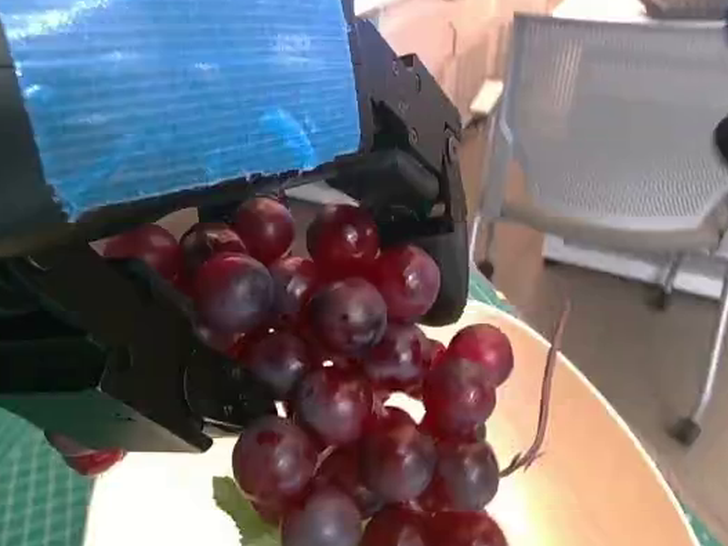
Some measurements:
- the spot at pixel (676, 361) camera range: 133.7 centimetres.
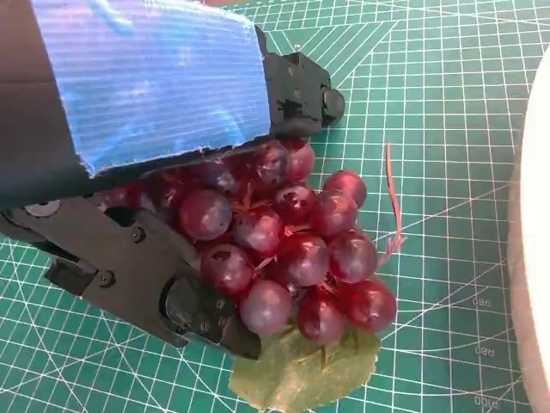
- the spot at pixel (462, 340) camera range: 12.4 centimetres.
